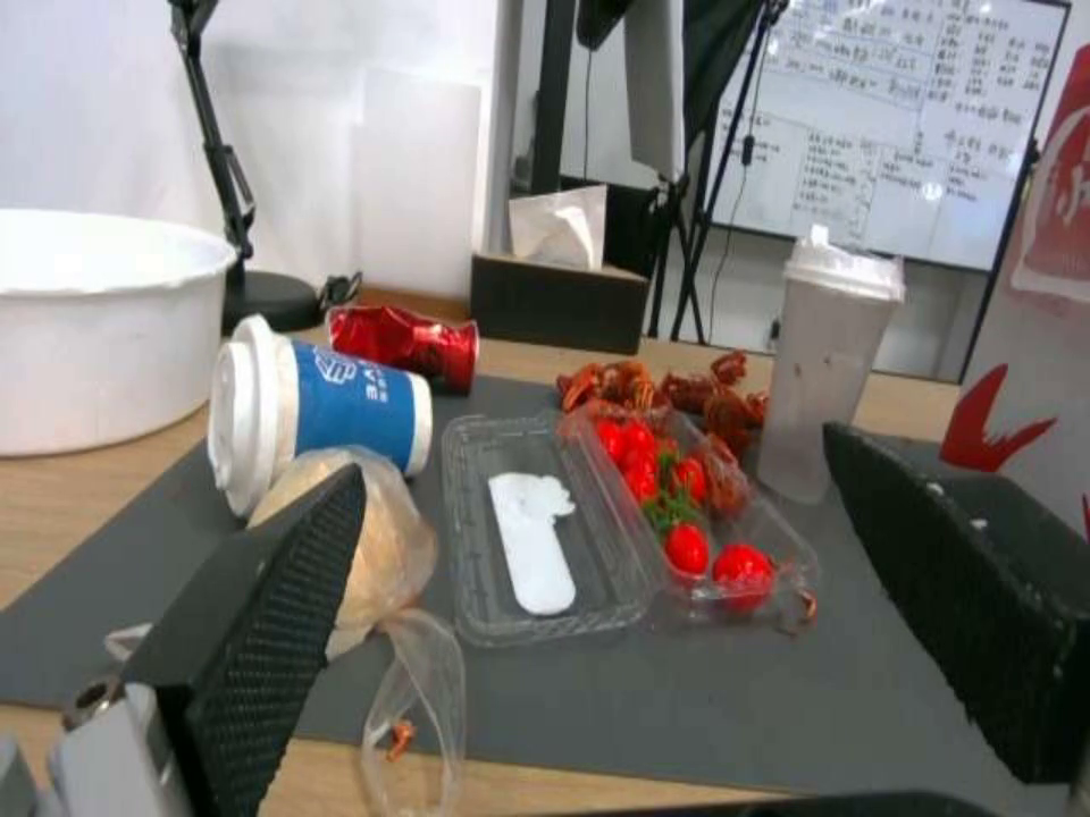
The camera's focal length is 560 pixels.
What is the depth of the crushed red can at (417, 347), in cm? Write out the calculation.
Physical size ≈ 13.0 cm
Edges: (330, 333), (476, 358)
Apparent size = √((476 − 330)² + (358 − 333)²) = 148 px
Depth = focal length × physical size ÷ apparent size = 560 × 13.0 ÷ 148 = 49.2 cm
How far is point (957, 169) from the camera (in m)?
2.46
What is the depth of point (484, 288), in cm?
69.9
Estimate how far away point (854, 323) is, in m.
0.40
